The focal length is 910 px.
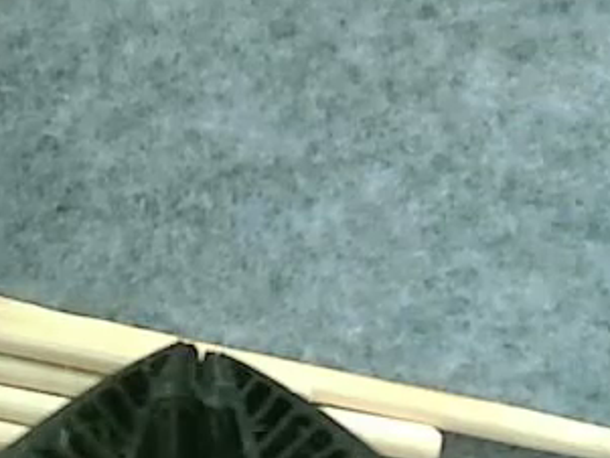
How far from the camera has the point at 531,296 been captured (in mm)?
152

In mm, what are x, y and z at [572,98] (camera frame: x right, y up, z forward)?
(47, 23, 162)

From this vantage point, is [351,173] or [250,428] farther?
[351,173]

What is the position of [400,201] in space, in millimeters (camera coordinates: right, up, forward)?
(17, 5, 160)

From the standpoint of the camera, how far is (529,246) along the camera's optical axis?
15.4 cm

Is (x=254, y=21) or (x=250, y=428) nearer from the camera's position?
(x=250, y=428)

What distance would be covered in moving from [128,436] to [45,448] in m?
0.010

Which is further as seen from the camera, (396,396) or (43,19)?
(43,19)

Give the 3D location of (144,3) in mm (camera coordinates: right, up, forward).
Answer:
(-32, 45, 181)

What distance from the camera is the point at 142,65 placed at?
17.6 centimetres

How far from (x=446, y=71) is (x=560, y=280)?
0.043 meters

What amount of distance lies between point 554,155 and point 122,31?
0.282 ft

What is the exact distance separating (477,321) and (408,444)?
0.024m

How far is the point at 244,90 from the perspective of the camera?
0.171 metres

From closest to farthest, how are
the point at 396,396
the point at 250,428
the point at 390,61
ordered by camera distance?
1. the point at 250,428
2. the point at 396,396
3. the point at 390,61

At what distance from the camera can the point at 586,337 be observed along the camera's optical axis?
0.148 m

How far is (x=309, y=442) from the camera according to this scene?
0.106m

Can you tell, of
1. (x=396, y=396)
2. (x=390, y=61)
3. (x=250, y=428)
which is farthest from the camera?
(x=390, y=61)

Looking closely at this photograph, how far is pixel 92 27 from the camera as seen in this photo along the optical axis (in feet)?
0.594

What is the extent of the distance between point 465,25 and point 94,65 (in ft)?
0.235

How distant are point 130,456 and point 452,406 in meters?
0.060

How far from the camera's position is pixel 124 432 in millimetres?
108

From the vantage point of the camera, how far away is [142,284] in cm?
16.1
